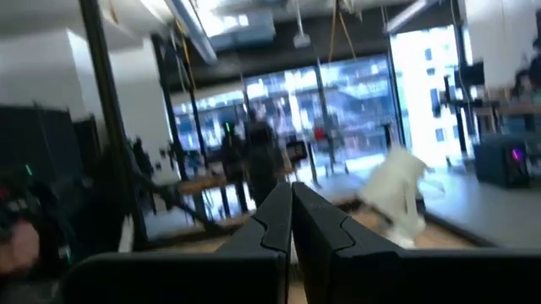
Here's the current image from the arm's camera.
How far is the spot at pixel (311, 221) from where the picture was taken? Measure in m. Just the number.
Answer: 0.07
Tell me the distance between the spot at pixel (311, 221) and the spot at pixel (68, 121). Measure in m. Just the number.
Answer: 3.96
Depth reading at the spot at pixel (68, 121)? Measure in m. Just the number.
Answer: 3.21
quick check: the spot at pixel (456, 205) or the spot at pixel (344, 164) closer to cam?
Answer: spot at pixel (456, 205)
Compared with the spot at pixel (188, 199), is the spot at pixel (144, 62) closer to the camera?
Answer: no
